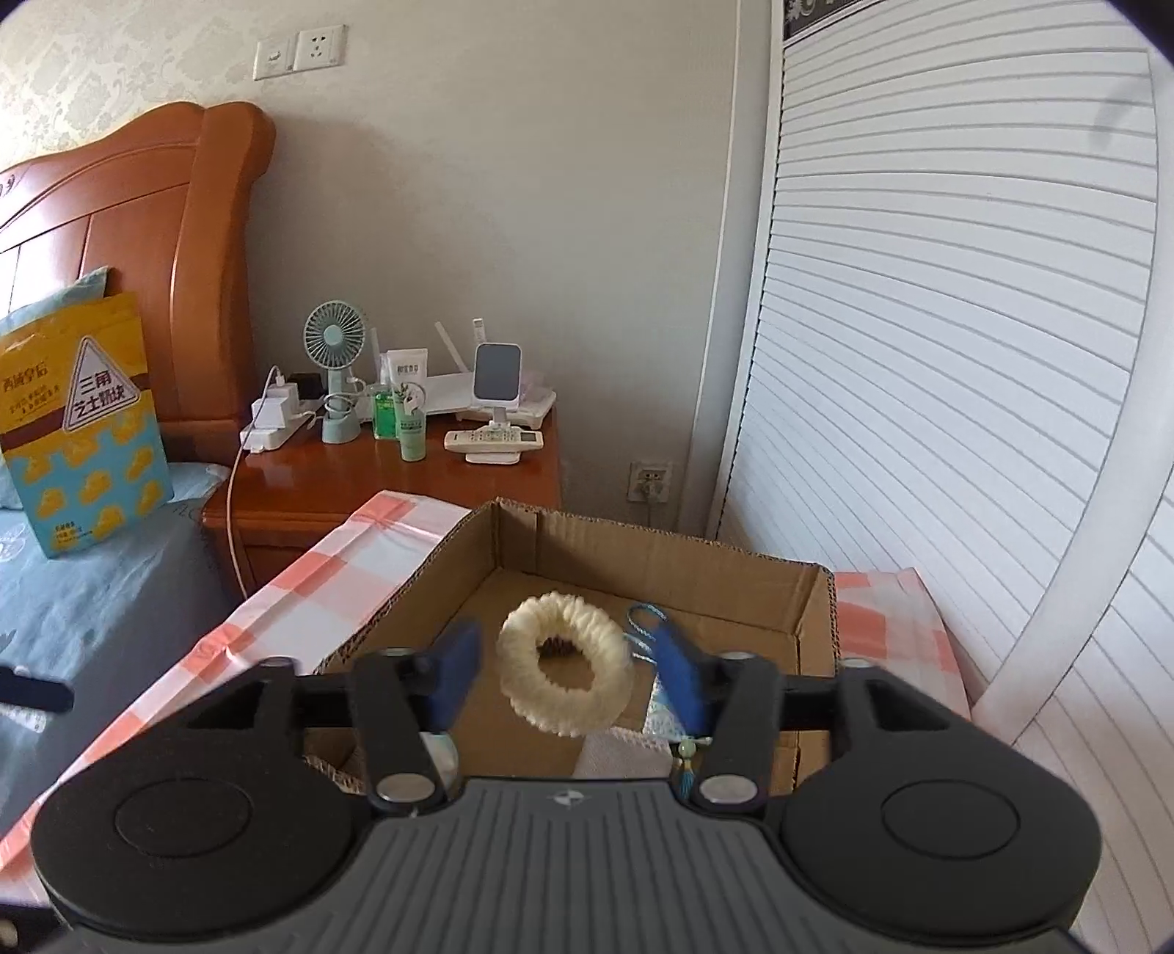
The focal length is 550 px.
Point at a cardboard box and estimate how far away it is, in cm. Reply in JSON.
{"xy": [772, 607], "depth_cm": 37.4}
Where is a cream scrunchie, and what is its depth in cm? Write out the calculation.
Position in the image: (556, 710)
Endpoints: (500, 671), (630, 656)
Span in pixels = √((630 - 500)² + (671 - 656)²) = 131 px
True span ≈ 3.3 cm
Depth = focal length × true span / span in pixels = 550 × 3.3 / 131 = 13.9 cm
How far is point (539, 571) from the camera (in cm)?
42.0
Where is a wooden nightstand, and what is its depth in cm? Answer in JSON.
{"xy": [291, 494], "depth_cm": 64.6}
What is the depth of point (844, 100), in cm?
50.0
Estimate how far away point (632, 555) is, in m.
0.390
